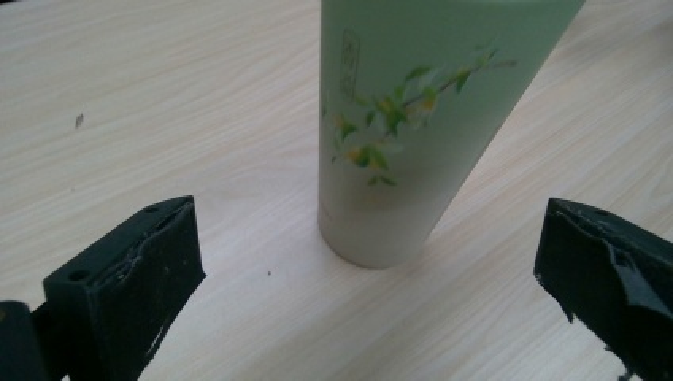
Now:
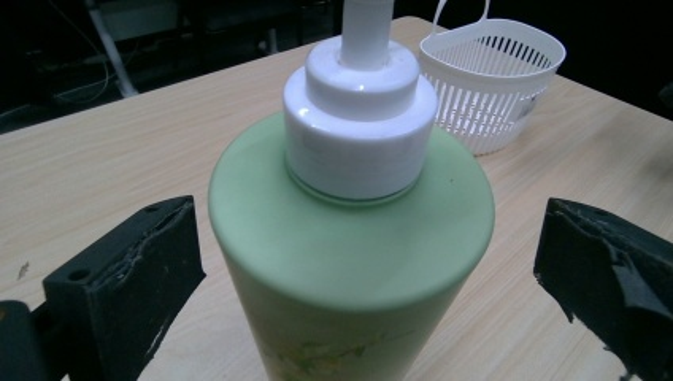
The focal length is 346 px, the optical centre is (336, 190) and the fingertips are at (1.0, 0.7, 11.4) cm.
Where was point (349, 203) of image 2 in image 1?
out of view
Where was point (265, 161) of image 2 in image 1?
out of view
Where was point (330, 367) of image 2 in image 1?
[423, 115]
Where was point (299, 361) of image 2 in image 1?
[392, 112]
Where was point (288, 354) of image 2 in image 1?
[380, 107]
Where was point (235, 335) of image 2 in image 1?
[284, 183]
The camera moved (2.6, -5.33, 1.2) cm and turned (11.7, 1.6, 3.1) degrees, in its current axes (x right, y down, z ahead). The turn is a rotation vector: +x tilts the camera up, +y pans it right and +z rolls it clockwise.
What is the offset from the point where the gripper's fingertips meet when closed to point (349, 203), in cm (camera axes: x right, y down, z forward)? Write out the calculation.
Match in image 1: out of view, so can't triangulate
Depth ≈ 8.6 cm
Right of the camera = (x − centre x) × depth ÷ focal length = (349 − 336) × 8.6 ÷ 346 = 0.3 cm
Down from the camera = (y − centre y) × depth ÷ focal length = (203 − 190) × 8.6 ÷ 346 = 0.3 cm
Offset = (right, down, depth) − fingertips = (0.3, 0.3, 8.6) − (1.0, 0.7, 11.4) = (-0.7, -0.4, -2.8) cm
Between the fingers? maybe
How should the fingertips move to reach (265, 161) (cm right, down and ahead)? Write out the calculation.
Match in image 1: out of view, so can't triangulate
Depth ≈ 8.5 cm
Right of the camera = (x − centre x) × depth ÷ focal length = (265 − 336) × 8.5 ÷ 346 = -1.7 cm
Down from the camera = (y − centre y) × depth ÷ focal length = (161 − 190) × 8.5 ÷ 346 = -0.7 cm
Offset = (right, down, depth) − fingertips = (-1.7, -0.7, 8.5) − (1.0, 0.7, 11.4) = (-2.7, -1.4, -2.9) cm
Between the fingers? no
